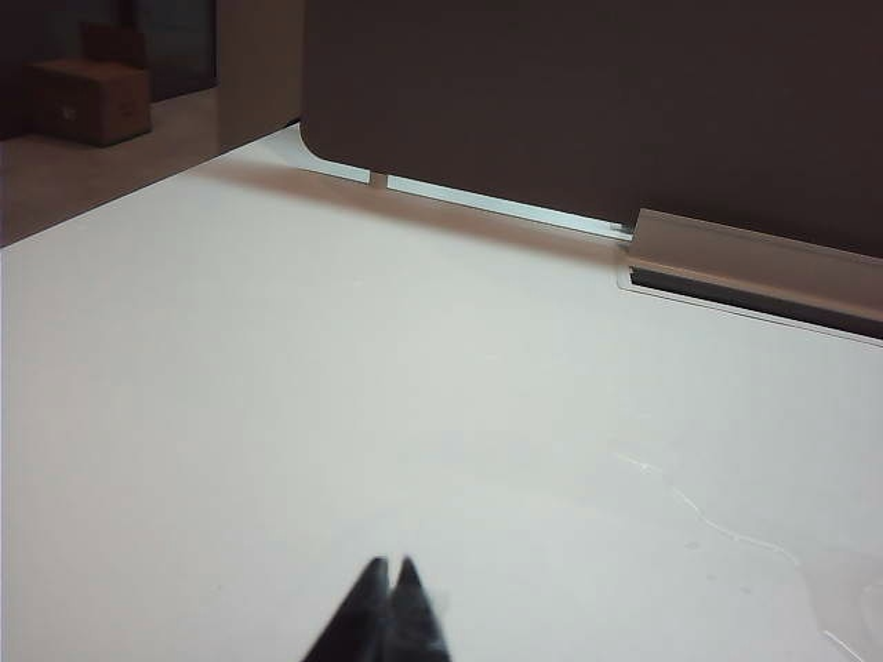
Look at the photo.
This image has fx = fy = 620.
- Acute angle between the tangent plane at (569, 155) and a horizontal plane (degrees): 86°
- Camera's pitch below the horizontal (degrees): 29°
